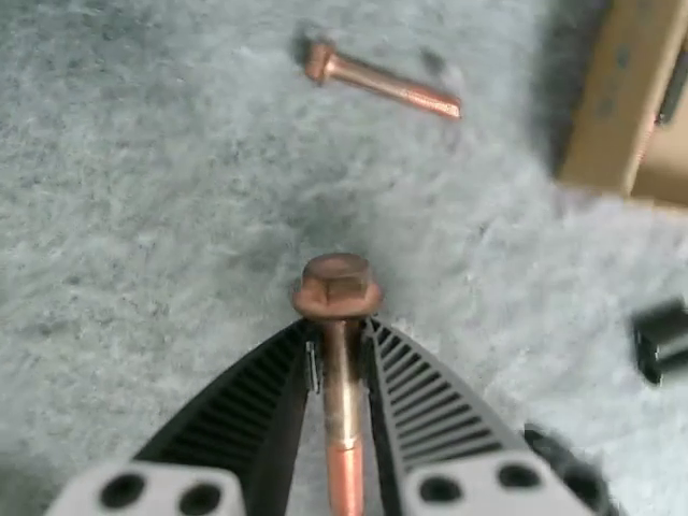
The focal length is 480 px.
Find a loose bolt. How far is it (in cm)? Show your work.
Pixel: (380, 82)
Opposite edges: (302, 54), (459, 119)
Size in the image = sqrt((459 - 302)**2 + (119 - 54)**2) = 170 px
True size ~ 7.8 cm
Distance from the camera = focal length * true size / size in the image = 480 * 7.8 / 170 = 22.0 cm
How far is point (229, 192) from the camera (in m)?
0.229
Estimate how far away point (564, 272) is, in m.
0.258
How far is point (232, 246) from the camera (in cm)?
23.5
